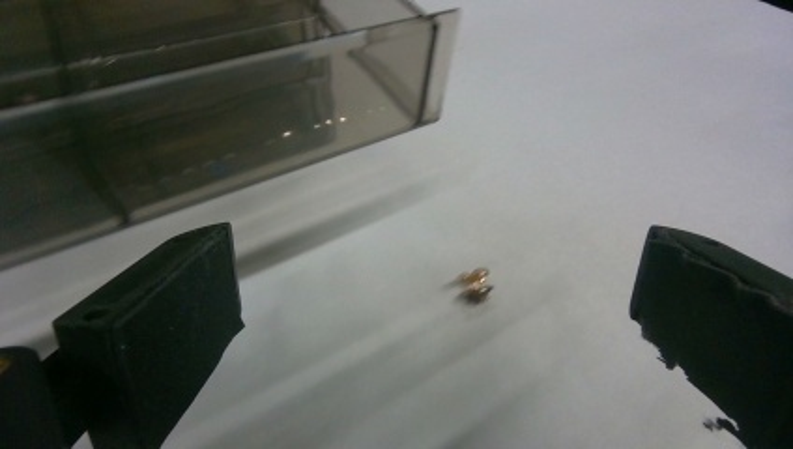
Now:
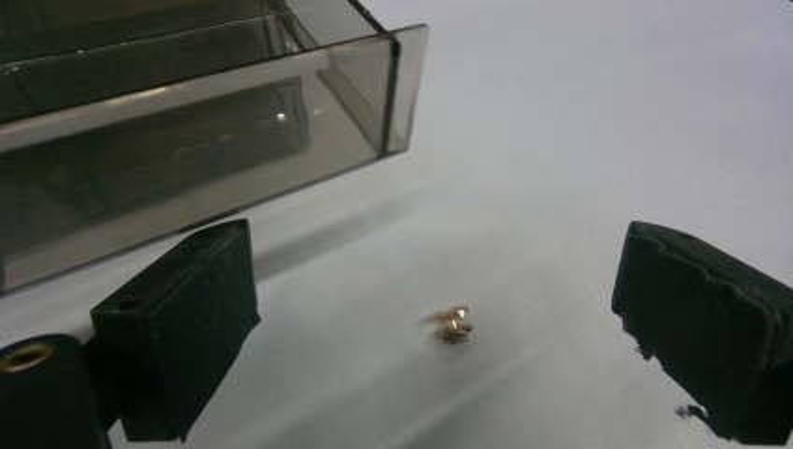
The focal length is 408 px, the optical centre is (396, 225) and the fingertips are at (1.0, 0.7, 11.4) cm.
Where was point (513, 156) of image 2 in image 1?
[522, 146]
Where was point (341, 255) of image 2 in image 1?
[369, 232]
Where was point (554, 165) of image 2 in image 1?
[560, 155]
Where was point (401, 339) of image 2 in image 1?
[428, 300]
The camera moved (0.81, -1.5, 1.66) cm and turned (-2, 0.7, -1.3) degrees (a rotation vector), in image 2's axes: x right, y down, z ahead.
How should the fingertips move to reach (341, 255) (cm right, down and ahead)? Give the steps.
In image 1: (369, 232)
Lens distortion: small
Without the rotation = (369, 232) rotated by (2, -0.7, 1.3) degrees = (364, 217)
Shift in y = 217 - 255 = -38 px
Pixels from centre = 217 - 225 = -8 px
Depth = (focal length × move down - pixels from centre × move ahead) / shift = (408 × (-1.5) - (-8) × 1.66) / (-38) = (-612 - (-13.28)) / (-38) = -598.72 / (-38) = 15.8 cm
Right of the camera = (x - centre x) × depth / focal length = (341 - 396) × 15.8 / 408 = -2.1 cm
Down from the camera = (y - centre y) × depth / focal length = (255 - 225) × 15.8 / 408 = 1.2 cm
Offset = (right, down, depth) - fingertips = (-2.1, 1.2, 15.8) - (1.0, 0.7, 11.4) = (-3.1, 0.5, 4.4) cm
Would the fingertips close on that exact spot? no
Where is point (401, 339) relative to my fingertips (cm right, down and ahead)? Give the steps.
In image 1: (428, 300)
Lens distortion: small
Without the rotation = (428, 300) rotated by (2, -0.7, 1.3) degrees = (421, 286)
Shift in y = 286 - 339 = -53 px
Pixels from centre = 286 - 225 = 61 px
Depth = (focal length × move down - pixels from centre × move ahead) / shift = (408 × (-1.5) - 61 × 1.66) / (-53) = (-612 - 101.26) / (-53) = -713.26 / (-53) = 13.5 cm
Right of the camera = (x - centre x) × depth / focal length = (401 - 396) × 13.5 / 408 = 0.2 cm
Down from the camera = (y - centre y) × depth / focal length = (339 - 225) × 13.5 / 408 = 3.8 cm
Offset = (right, down, depth) - fingertips = (0.2, 3.8, 13.5) - (1.0, 0.7, 11.4) = (-0.8, 3.1, 2.1) cm
Would the fingertips close on that exact spot? no
